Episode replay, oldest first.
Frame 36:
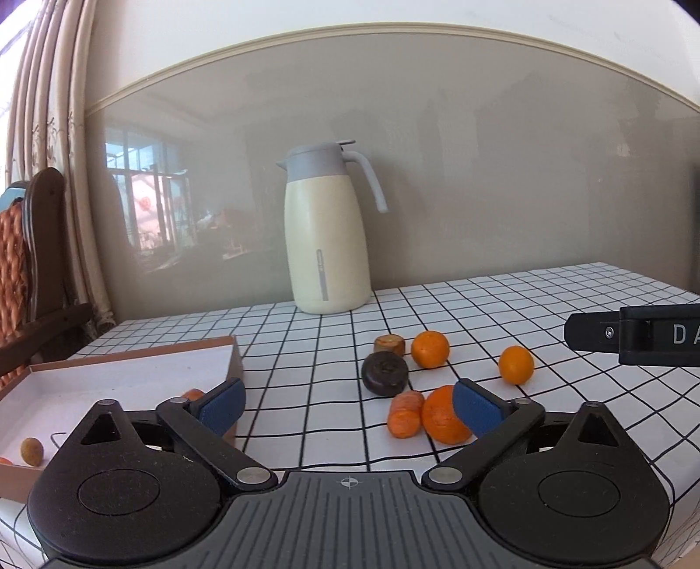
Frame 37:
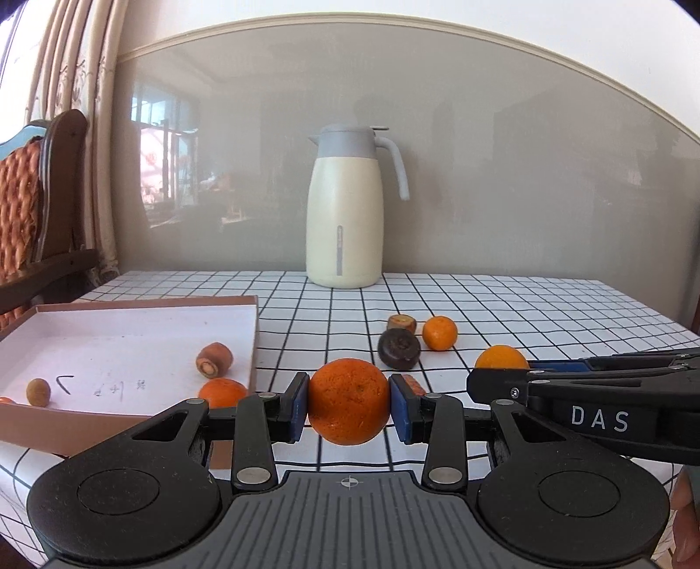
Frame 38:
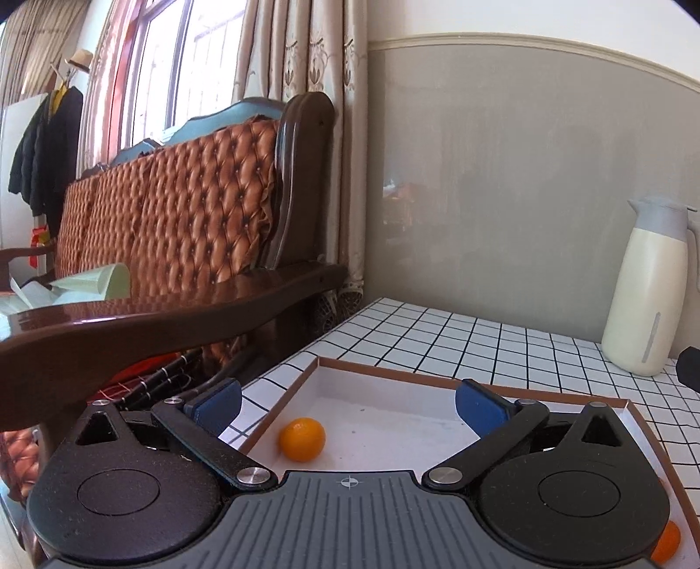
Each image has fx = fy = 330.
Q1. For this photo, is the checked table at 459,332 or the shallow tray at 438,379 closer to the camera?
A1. the shallow tray

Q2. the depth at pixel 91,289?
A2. approximately 660 mm

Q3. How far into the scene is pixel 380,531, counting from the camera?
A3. approximately 46 mm

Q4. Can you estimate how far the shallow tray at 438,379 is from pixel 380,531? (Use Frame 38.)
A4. approximately 255 mm

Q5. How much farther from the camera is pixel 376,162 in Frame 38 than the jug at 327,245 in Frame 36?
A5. 130 mm

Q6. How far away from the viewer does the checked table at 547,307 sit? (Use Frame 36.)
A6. approximately 425 mm

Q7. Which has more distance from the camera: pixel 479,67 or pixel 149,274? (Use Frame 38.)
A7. pixel 149,274

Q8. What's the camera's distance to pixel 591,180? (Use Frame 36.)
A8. approximately 595 mm

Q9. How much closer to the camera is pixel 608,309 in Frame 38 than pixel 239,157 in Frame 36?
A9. 117 mm

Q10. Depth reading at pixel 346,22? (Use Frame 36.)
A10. approximately 511 mm

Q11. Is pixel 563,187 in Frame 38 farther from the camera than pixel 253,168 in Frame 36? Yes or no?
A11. no

